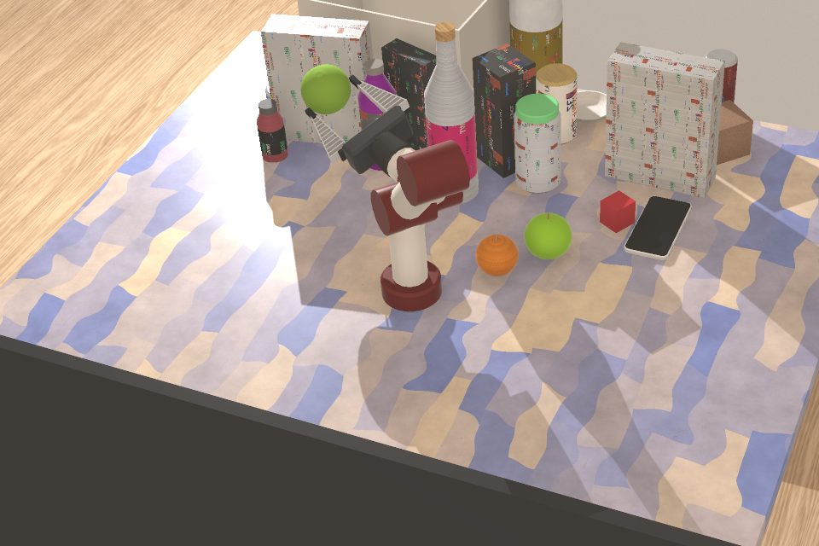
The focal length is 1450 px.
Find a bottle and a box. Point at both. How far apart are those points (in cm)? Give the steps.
Bottle: at (271, 132), depth ≈ 238.6 cm
Box: at (498, 103), depth ≈ 225.9 cm
Difference across the image ≈ 36.7 cm
Depth difference = 238.6 - 225.9 = 12.7 cm
Distance = √(difference across the image² + depth difference²) = √(36.7² + 12.7²) = 38.8 cm
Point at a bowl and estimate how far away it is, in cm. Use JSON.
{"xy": [590, 106], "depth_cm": 248.1}
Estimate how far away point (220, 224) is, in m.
2.303
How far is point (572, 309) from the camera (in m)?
2.091
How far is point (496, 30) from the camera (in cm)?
241.9
